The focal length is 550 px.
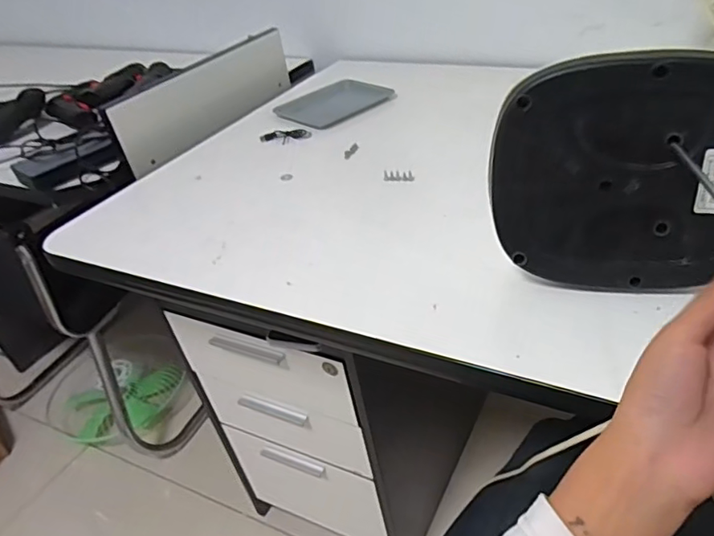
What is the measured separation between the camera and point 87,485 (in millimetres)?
1309

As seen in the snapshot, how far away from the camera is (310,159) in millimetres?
753

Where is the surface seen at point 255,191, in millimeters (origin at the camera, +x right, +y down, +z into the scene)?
(-121, -93, 688)

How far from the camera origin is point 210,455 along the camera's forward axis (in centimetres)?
134.8

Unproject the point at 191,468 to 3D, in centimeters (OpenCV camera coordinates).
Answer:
(-37.9, 46.9, 134.0)

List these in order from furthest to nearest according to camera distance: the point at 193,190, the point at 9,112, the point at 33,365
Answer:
the point at 33,365 → the point at 9,112 → the point at 193,190

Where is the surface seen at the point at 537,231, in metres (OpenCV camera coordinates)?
(0.151, -0.030, 0.444)

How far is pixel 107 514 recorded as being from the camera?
1.301 metres

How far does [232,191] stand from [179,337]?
274mm

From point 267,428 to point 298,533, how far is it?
37.4cm

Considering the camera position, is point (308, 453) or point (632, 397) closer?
point (632, 397)

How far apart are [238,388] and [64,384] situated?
2.601 feet

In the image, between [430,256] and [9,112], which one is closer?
[430,256]

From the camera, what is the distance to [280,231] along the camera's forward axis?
610 mm

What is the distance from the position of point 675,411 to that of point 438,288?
30.2 centimetres

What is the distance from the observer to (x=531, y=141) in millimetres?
411

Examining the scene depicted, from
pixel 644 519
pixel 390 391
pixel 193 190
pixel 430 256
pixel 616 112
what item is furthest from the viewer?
pixel 390 391

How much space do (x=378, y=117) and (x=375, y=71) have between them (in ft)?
0.704

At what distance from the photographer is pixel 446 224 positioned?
0.590 metres

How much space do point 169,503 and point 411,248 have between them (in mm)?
1056

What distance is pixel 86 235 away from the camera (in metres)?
0.667

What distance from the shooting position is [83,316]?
1090 millimetres

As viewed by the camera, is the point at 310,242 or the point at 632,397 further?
the point at 310,242
